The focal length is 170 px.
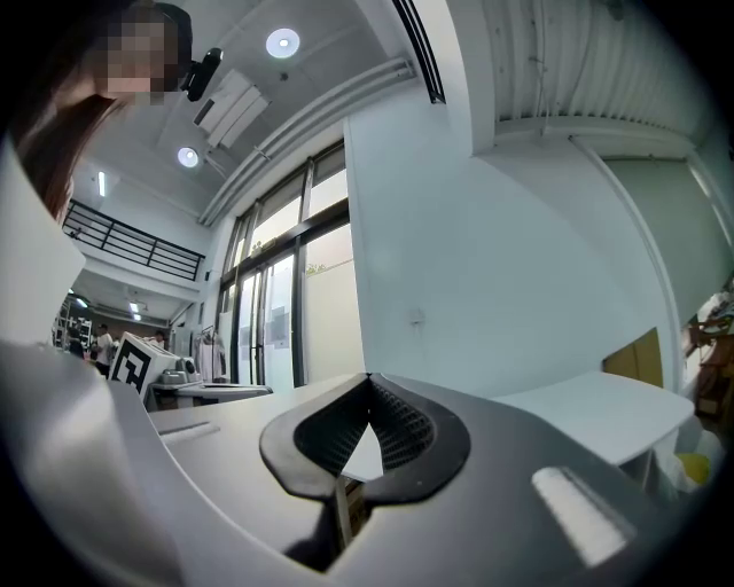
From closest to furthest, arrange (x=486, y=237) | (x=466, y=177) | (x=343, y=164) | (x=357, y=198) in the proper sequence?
(x=486, y=237)
(x=466, y=177)
(x=357, y=198)
(x=343, y=164)

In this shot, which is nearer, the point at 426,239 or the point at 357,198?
the point at 426,239

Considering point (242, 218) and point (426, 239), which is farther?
point (242, 218)

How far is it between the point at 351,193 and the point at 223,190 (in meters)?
3.911

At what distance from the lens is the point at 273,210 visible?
9.664ft

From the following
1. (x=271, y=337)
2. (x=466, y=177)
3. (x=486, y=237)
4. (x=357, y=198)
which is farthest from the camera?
(x=271, y=337)

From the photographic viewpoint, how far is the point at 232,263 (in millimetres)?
3152

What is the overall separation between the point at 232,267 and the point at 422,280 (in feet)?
12.537

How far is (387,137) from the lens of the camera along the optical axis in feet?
5.201

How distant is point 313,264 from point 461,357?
1785 mm

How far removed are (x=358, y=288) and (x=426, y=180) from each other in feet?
3.341

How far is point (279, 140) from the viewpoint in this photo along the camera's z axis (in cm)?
247.3

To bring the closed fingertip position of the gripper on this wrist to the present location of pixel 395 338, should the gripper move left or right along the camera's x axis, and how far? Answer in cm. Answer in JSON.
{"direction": "right", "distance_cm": 16.7}

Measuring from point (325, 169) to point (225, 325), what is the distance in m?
3.348

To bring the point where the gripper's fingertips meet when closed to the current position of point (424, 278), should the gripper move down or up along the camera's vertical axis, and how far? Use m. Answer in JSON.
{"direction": "up", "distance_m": 0.126}

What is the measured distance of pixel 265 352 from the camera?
194.7 centimetres

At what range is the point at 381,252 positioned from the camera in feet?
4.012

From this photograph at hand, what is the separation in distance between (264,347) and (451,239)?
7.773 feet

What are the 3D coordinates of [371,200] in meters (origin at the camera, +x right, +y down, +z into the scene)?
(0.018, -0.779, 1.402)

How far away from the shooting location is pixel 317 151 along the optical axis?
2783 millimetres

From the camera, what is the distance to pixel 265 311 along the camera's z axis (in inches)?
84.50

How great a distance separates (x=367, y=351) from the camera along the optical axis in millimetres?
1069

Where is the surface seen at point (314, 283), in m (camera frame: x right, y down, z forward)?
(-0.612, -0.067, 1.904)

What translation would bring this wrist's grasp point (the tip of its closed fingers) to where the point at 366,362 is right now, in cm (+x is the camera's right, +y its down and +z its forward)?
(-0.9, 41.4, 94.5)

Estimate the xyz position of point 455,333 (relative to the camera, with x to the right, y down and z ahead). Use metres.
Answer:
(0.486, 0.243, 0.892)

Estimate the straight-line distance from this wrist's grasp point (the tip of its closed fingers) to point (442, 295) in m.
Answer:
0.973

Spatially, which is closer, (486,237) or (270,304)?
(486,237)
